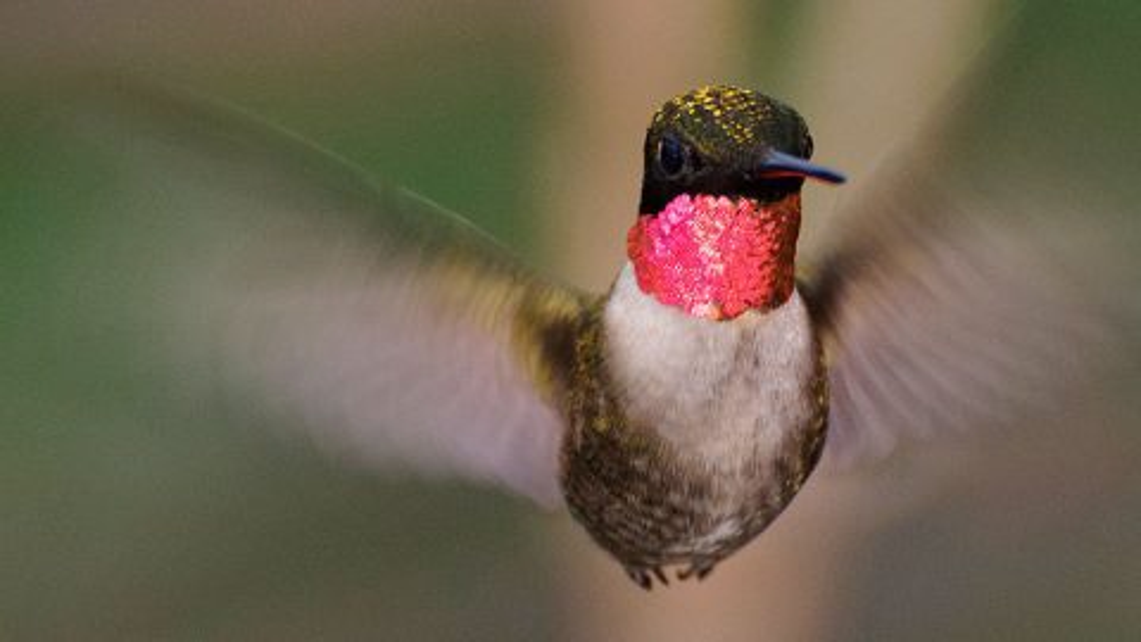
> Say which is more distant from the camera: the point at (726, 217) or the point at (916, 429).
point at (916, 429)
> What distance is the ruby-throated hummingbird located at (578, 364) from the camera at? I need it in cm. Number only.
27.0
> How far do you reckon the ruby-throated hummingbird located at (578, 364) is from the point at (726, 217)? I need it in cm. Number only.
3.9
> What distance is the point at (823, 296) from the camera at? I need it in cm. Number only.
27.1
> how far is the point at (916, 429) from the point at (681, 529) in real life
I need it in cm. Number only.
3.1
> Compute the depth of the point at (681, 529) in camera coordinates. I need it in cm. Number only.
27.1
